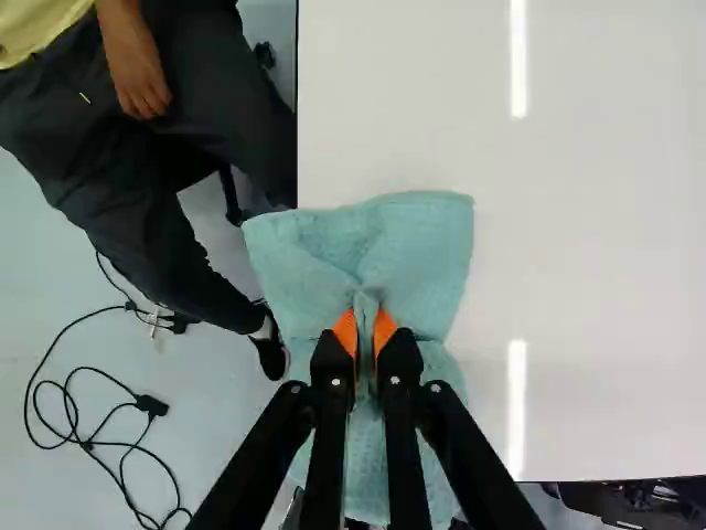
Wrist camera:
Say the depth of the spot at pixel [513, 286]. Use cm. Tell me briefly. Estimated at 20 cm.
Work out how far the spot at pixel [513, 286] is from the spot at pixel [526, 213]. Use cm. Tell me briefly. Looks like 6 cm.
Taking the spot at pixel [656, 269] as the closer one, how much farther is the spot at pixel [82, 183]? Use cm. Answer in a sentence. I'd say 22 cm.
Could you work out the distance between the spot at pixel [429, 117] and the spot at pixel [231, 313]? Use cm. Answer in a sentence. I'd say 69 cm.
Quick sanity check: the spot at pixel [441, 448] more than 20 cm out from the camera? No
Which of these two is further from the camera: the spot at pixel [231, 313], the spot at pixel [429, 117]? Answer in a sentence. I think the spot at pixel [231, 313].
